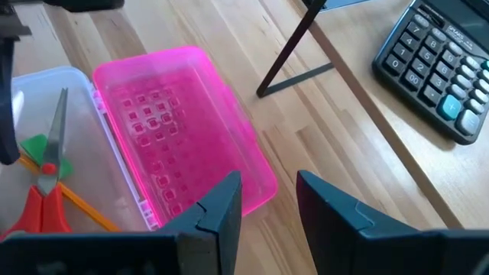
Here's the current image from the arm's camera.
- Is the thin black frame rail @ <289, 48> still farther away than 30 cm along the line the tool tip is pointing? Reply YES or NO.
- NO
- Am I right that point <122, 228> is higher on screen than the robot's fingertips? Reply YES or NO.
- NO.
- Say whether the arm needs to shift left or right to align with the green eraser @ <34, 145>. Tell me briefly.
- The green eraser @ <34, 145> is positioned to the gripper's left.
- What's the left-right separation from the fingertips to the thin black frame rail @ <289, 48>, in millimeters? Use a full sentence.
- The lateral move that lines the hand up with the thin black frame rail @ <289, 48> is 34 mm to the right.
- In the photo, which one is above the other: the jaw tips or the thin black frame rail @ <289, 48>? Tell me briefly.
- In the photo, the thin black frame rail @ <289, 48> is above the jaw tips.
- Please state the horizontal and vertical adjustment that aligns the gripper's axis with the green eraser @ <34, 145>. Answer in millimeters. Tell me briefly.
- You'd move 221 mm to the left and 35 mm down.
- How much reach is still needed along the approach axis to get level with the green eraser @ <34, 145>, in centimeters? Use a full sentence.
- Projected onto the approach axis, the distance from the fingertips to the green eraser @ <34, 145> comes to 12.7 cm.
